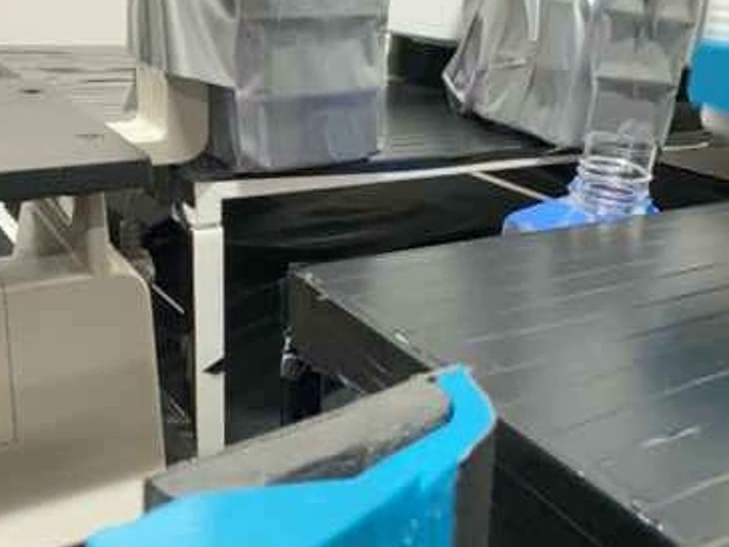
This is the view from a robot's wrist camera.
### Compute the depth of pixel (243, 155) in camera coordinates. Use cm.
41.4 cm

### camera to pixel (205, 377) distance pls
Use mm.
450 mm

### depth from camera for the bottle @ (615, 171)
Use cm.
41.4 cm

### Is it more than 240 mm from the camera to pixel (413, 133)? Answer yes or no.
yes

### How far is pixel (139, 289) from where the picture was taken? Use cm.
38.9 cm

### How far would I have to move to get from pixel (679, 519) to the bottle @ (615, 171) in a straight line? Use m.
0.255 m

